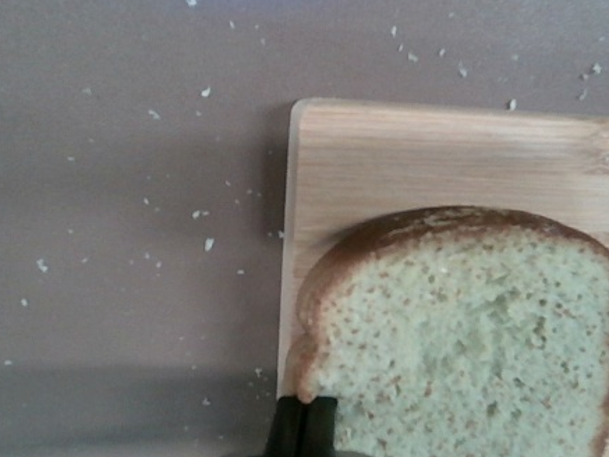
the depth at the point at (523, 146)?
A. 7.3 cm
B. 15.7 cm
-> B
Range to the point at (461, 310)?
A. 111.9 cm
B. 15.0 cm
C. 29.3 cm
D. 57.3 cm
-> B
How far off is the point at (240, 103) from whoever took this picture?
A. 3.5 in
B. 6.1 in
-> B
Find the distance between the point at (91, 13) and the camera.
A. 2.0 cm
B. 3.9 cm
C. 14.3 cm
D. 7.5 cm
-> C
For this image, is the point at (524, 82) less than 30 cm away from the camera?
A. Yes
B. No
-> A
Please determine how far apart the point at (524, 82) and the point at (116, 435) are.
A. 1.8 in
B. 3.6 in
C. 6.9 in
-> C
